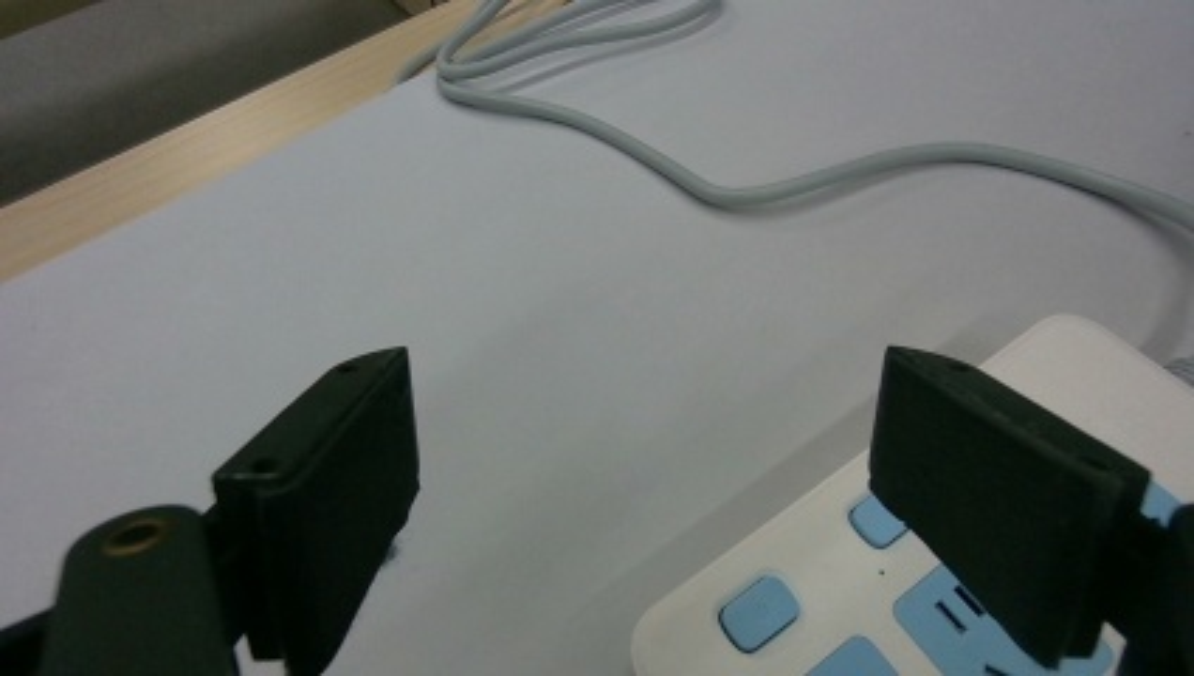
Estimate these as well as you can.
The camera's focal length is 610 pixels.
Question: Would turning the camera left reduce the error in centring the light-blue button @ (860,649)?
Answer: No

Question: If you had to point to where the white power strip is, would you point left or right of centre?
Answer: Right

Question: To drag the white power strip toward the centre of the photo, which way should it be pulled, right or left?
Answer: Left

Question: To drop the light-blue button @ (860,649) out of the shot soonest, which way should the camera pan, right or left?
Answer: Left

